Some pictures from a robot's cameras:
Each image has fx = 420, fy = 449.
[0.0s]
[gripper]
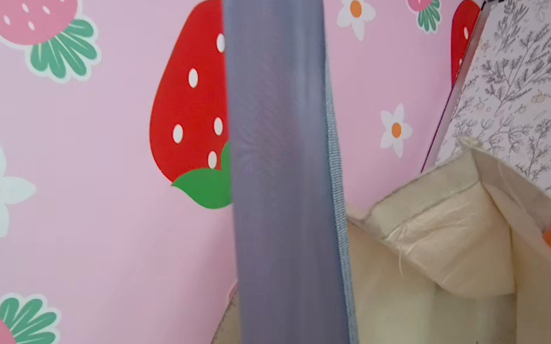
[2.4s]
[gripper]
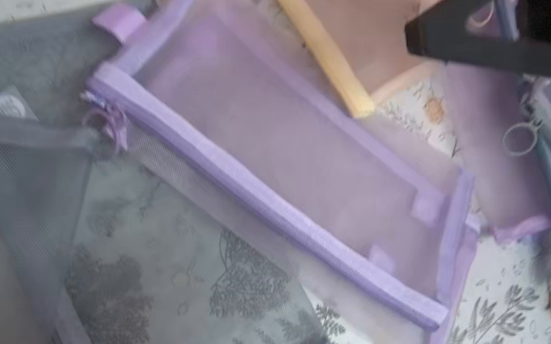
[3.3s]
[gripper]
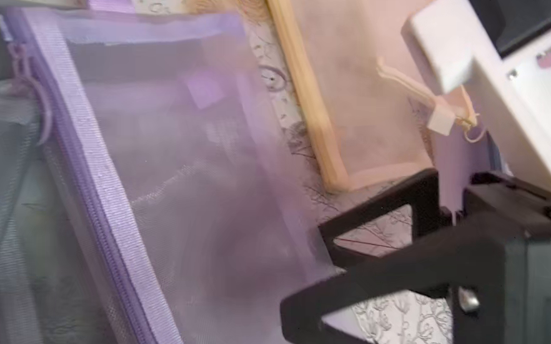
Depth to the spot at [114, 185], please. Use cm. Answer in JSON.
{"value_cm": 17.2}
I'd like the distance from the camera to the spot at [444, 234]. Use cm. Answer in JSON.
{"value_cm": 13.6}
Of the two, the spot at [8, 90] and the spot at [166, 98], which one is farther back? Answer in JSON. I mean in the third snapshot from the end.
{"value": "spot at [166, 98]"}
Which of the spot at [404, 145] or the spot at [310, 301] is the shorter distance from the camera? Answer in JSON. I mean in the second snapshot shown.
{"value": "spot at [310, 301]"}
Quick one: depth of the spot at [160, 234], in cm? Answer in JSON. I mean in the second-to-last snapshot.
{"value_cm": 21.4}
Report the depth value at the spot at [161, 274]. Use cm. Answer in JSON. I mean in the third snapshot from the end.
{"value_cm": 35.0}
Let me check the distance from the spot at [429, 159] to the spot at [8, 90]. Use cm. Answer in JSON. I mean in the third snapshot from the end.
{"value_cm": 46.7}
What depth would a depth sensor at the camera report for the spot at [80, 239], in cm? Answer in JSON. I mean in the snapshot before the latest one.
{"value_cm": 20.0}
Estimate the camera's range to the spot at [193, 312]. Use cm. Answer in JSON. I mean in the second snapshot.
{"value_cm": 20.6}
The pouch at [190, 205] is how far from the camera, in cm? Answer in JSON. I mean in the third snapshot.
{"value_cm": 19.5}
